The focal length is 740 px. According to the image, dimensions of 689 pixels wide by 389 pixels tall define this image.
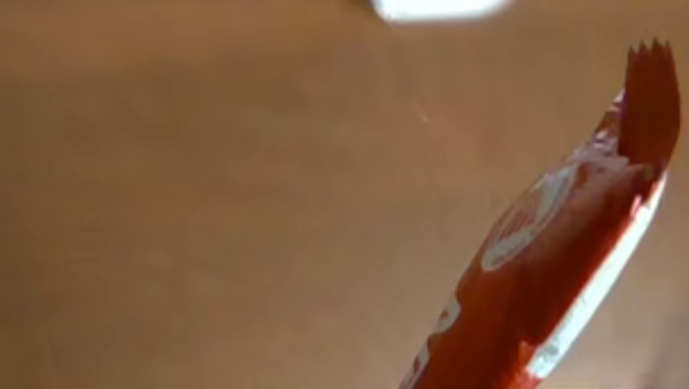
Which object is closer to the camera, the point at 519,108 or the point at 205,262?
the point at 205,262

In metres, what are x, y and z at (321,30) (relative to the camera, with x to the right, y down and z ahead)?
(-0.013, -0.097, 0.444)

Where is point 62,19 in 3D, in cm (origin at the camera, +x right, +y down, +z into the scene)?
(-14.6, -9.1, 39.9)

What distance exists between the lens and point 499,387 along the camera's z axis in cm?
8.0

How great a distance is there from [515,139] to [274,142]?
15.9 cm

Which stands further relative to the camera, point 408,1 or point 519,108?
point 519,108

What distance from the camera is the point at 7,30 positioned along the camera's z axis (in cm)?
39.0

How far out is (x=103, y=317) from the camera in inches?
15.15

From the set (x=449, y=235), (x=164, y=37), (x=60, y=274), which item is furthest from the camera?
(x=449, y=235)

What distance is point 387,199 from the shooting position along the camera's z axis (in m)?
0.442

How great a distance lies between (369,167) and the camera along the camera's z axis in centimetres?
44.1

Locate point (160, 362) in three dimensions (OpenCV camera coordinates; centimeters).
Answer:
(-9.4, 8.7, 39.0)

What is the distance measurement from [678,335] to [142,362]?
0.354 m

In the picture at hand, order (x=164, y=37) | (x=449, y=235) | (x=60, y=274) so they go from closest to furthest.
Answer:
(x=60, y=274), (x=164, y=37), (x=449, y=235)

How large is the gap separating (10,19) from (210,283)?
0.168 metres

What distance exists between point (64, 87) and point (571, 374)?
345 mm

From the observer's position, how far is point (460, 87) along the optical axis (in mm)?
468

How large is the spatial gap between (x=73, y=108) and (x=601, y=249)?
1.176 feet

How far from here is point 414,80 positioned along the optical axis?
45.8 centimetres

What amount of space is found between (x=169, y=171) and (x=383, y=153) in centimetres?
12.4

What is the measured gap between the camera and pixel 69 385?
37.6 cm

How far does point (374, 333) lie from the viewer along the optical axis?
428 millimetres

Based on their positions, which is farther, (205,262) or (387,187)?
(387,187)
